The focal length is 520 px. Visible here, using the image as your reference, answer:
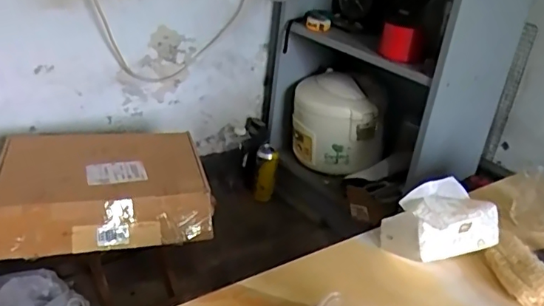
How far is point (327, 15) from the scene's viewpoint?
128.2 centimetres

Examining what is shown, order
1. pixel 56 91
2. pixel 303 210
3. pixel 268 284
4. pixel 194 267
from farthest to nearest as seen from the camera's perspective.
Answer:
pixel 303 210 → pixel 194 267 → pixel 56 91 → pixel 268 284

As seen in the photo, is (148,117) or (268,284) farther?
(148,117)

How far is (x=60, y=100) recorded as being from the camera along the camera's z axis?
1117 mm

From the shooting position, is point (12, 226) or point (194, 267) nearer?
point (12, 226)

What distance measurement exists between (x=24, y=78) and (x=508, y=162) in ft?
3.745

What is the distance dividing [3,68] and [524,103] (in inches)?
45.78

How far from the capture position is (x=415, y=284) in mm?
678

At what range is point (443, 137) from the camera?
1.118 metres

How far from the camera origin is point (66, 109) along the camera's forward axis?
113.0cm

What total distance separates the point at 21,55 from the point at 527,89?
112.8 cm

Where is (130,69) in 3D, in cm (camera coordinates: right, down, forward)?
(-31.3, -18.5, 114.3)

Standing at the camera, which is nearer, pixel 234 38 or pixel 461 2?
pixel 461 2

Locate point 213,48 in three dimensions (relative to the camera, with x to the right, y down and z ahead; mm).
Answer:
(-142, -256, 1264)

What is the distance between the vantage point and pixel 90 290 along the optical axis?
111.8 cm

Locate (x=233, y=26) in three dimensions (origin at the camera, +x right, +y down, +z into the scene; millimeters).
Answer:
(-95, -310, 1263)

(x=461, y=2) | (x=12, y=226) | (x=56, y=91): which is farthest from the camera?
(x=56, y=91)

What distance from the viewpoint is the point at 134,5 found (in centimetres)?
109.0

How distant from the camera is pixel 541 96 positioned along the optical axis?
4.001 ft

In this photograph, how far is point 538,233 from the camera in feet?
2.568

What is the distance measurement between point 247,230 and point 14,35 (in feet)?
2.184

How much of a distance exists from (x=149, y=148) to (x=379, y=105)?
603mm

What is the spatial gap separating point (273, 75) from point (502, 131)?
1.947 feet
